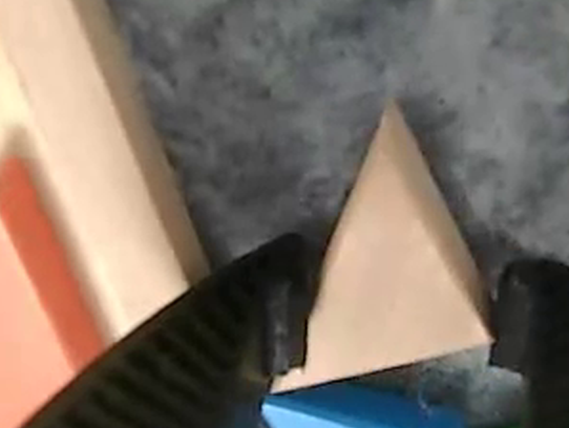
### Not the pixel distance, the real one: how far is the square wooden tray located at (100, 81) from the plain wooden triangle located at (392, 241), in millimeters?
It comes to 44 millimeters.

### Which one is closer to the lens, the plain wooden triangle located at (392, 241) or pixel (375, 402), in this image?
Looks like the plain wooden triangle located at (392, 241).

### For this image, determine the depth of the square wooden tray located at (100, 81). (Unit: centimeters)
I'd estimate 10.6 centimeters.

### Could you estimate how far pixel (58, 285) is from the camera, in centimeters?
12.6 centimeters or so.

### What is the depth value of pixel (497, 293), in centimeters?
Roughly 12.4 centimeters from the viewpoint.

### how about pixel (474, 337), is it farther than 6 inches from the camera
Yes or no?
no

